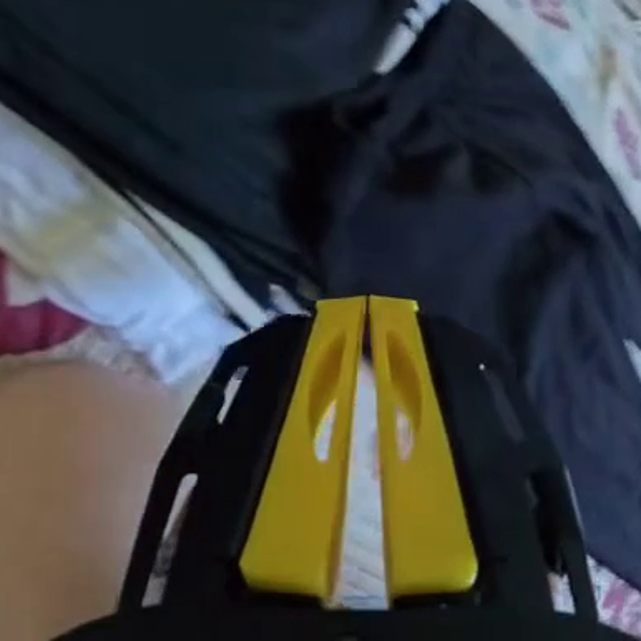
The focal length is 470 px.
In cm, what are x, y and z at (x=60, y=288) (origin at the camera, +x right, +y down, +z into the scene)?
(-9.0, -1.0, 14.8)

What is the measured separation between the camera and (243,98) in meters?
0.151

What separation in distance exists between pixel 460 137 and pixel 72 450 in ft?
0.978

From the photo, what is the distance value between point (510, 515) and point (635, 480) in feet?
1.390

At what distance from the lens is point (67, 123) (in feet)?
0.392

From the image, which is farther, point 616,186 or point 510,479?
point 616,186

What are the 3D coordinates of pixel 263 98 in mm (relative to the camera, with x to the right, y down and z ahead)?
(-22, -80, 157)

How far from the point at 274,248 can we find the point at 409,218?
11.3 centimetres

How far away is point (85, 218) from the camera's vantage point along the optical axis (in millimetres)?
142

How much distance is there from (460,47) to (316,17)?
0.630ft

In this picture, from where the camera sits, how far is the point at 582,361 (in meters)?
0.345

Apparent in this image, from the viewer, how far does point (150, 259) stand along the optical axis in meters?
0.157

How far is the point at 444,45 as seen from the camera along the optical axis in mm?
288

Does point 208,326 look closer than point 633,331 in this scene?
Yes

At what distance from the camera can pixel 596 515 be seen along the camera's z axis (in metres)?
0.333

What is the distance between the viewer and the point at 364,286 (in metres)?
0.246

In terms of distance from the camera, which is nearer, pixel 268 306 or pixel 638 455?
pixel 268 306

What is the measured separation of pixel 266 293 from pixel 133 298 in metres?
0.056

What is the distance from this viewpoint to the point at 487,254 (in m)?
0.302

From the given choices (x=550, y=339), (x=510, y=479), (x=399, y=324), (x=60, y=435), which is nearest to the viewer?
(x=510, y=479)

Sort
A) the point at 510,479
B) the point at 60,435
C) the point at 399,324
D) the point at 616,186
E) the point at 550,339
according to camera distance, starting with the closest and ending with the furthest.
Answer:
the point at 510,479 → the point at 399,324 → the point at 60,435 → the point at 550,339 → the point at 616,186

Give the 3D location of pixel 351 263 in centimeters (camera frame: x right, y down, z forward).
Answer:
(1.6, -3.0, 24.0)

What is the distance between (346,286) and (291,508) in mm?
173
